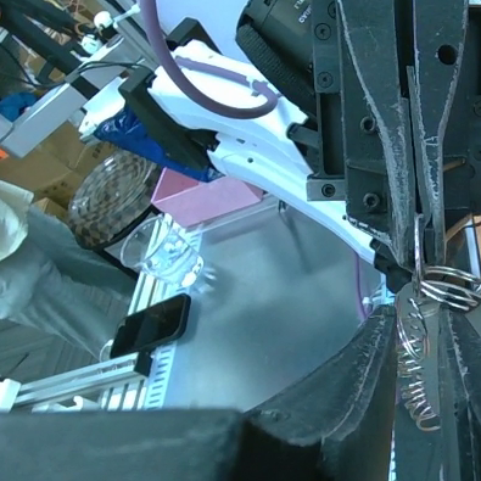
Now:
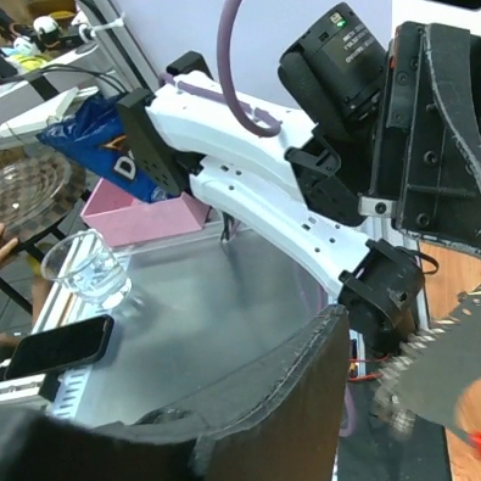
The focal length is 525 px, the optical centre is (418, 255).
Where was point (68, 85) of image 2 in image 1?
[106, 81]
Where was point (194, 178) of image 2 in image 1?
[212, 154]
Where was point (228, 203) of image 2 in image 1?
[251, 177]
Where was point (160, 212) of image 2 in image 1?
[224, 188]
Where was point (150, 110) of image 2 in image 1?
[152, 91]
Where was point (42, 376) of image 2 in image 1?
[136, 354]
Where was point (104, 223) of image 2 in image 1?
[175, 205]
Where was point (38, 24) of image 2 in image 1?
[98, 21]
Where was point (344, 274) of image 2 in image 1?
[373, 242]
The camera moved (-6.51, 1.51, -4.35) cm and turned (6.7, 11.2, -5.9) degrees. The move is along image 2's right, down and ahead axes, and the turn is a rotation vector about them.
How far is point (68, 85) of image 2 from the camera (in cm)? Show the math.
Same point in image 1: (106, 81)
Lens distortion: small
With the camera's turn undone = (106, 81) rotated by (-6.7, -11.2, 5.9) degrees = (-17, 87)
Disparity in x = -17 − 68 = -85 px
Pixels from centre = -17 − 418 = -435 px
Depth = (focal length × move right − pixels from centre × move ahead) / disparity = (525 × (-6.51) − (-435) × (-4.35)) / (-85) = (-3417.75 − 1892.25) / (-85) = -5310 / (-85) = 62.5 cm
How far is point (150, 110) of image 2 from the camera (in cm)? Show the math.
Same point in image 1: (152, 91)
Lens distortion: small
With the camera's turn undone = (152, 91) rotated by (-6.7, -11.2, 5.9) degrees = (38, 106)
Disparity in x = 38 − 150 = -112 px
Pixels from centre = 38 − 418 = -380 px
Depth = (focal length × move right − pixels from centre × move ahead) / disparity = (525 × (-6.51) − (-380) × (-4.35)) / (-112) = (-3417.75 − 1653) / (-112) = -5070.75 / (-112) = 45.3 cm
